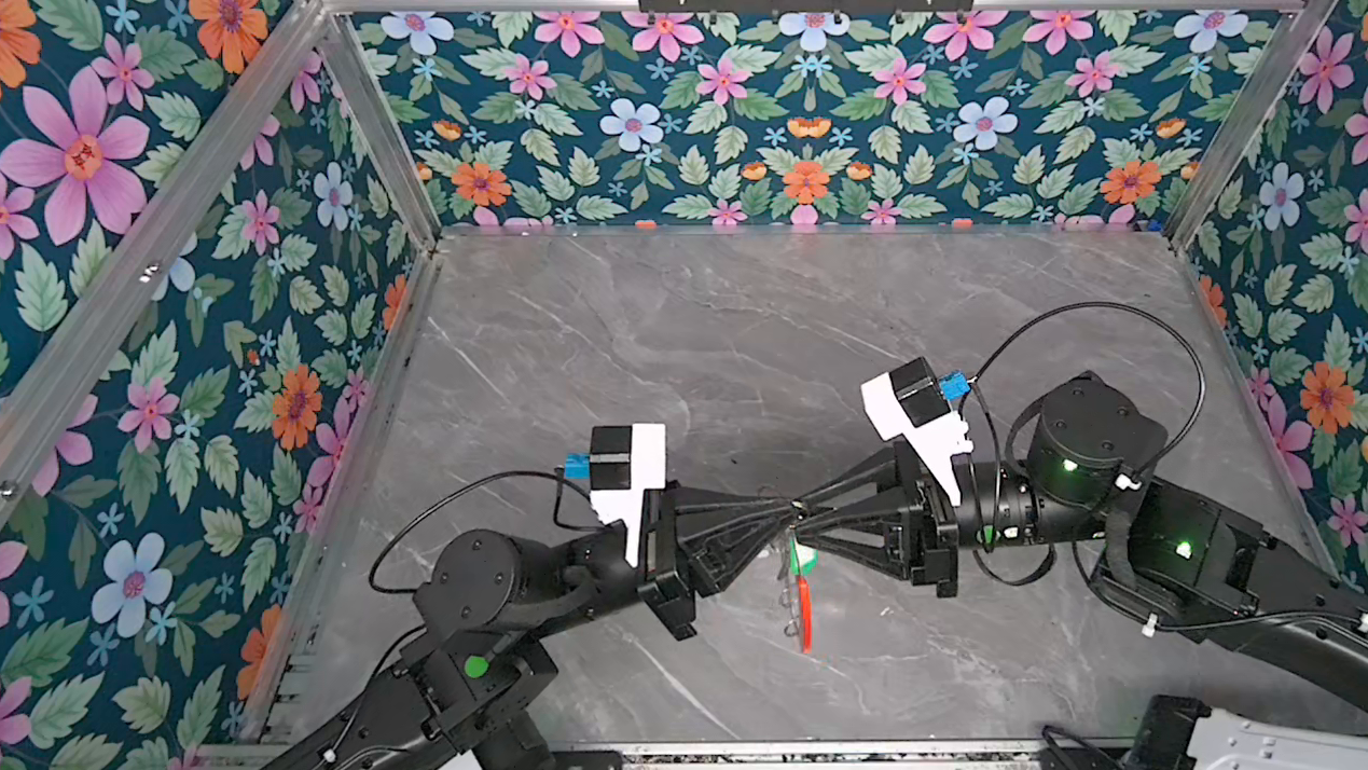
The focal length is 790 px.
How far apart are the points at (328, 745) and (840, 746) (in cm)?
48.8
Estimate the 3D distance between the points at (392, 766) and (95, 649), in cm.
39.0
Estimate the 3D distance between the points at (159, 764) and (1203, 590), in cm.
90.7
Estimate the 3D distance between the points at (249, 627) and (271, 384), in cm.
26.6
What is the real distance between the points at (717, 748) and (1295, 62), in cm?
106.2
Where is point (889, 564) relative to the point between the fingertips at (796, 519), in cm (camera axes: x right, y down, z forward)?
6.1, 2.5, -1.9
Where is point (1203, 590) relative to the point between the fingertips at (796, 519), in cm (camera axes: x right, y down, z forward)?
23.6, 2.0, -7.9
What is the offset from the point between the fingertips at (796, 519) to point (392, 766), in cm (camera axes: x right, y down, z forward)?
-25.1, 13.7, -5.5
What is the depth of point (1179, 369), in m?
1.076
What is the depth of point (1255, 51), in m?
1.032
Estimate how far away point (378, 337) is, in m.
1.145
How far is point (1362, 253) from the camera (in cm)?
90.4
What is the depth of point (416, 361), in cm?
109.1
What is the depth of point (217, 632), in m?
0.817
